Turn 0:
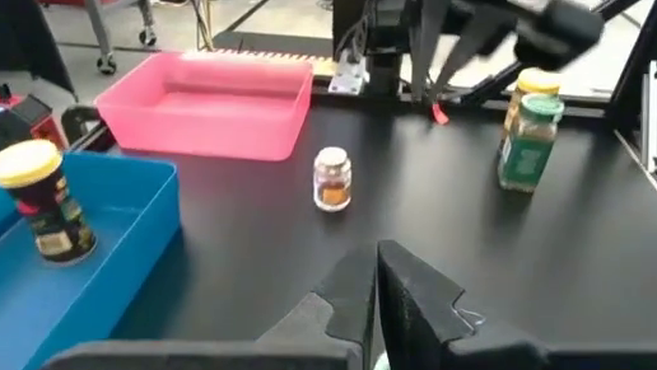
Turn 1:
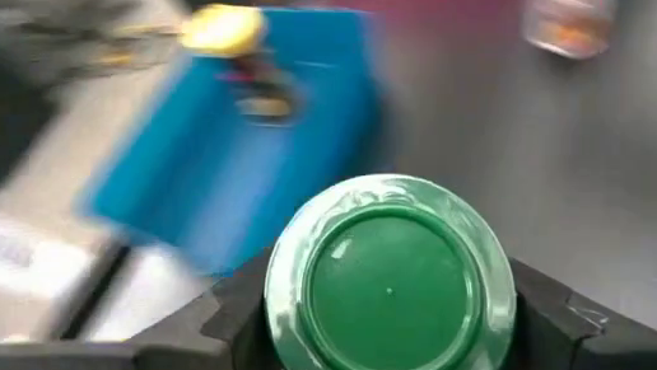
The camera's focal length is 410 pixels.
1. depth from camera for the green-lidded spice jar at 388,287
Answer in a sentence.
From the lens, the green-lidded spice jar at 388,287 is about 73 mm away.
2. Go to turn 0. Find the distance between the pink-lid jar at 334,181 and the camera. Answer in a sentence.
The pink-lid jar at 334,181 sits 441 mm from the camera.
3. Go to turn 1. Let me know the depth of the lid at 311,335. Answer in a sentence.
The distance between the lens and the lid at 311,335 is 70 mm.
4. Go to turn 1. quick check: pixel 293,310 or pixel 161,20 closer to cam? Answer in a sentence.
Depth-wise, of pixel 293,310 and pixel 161,20, the nearer is pixel 293,310.
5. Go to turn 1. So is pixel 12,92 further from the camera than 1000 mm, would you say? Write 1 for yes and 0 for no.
1
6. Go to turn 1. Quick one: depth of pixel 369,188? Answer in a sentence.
From where the picture was taken, pixel 369,188 is about 79 mm away.
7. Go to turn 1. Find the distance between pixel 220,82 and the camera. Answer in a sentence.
The distance from the camera to pixel 220,82 comes out to 457 mm.
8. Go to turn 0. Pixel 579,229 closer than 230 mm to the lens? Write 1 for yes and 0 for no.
0
